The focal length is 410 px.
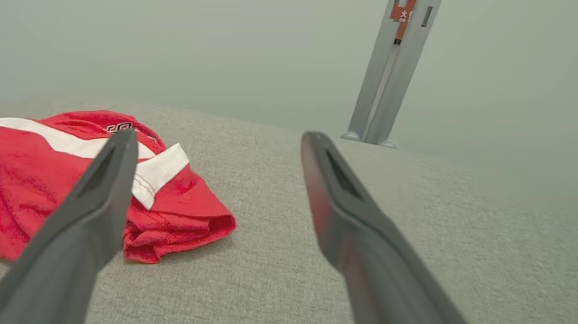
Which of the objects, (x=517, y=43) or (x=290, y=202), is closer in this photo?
(x=290, y=202)

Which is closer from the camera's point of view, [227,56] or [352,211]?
[352,211]

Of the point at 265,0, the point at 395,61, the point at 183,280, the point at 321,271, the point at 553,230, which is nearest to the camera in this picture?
the point at 183,280

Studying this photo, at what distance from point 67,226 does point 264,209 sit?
281 millimetres

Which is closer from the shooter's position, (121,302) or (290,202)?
(121,302)

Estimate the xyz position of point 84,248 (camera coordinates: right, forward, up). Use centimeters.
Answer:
(-3.6, 6.9, -1.6)

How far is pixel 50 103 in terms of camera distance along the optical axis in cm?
44.9

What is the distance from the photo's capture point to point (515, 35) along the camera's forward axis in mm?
760

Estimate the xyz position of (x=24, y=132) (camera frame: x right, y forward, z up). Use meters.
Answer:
(-0.209, 0.292, 0.022)

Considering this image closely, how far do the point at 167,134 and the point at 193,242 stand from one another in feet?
0.575

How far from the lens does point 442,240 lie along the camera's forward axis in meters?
0.371

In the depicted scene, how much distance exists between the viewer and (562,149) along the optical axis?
34.69 inches

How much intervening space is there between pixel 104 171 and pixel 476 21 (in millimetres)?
787

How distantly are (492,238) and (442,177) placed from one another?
0.346 ft

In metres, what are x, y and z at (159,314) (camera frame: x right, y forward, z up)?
(-0.077, 0.244, -0.092)

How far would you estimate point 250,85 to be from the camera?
31.39 inches

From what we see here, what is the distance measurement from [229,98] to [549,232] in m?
0.554

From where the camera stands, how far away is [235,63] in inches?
30.39

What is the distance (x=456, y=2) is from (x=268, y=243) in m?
0.605

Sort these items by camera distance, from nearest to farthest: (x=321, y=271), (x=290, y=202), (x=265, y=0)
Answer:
(x=321, y=271) → (x=290, y=202) → (x=265, y=0)

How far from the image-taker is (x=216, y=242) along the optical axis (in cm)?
30.1

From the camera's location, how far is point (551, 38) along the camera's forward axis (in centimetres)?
76.6

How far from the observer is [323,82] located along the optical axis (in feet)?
2.627
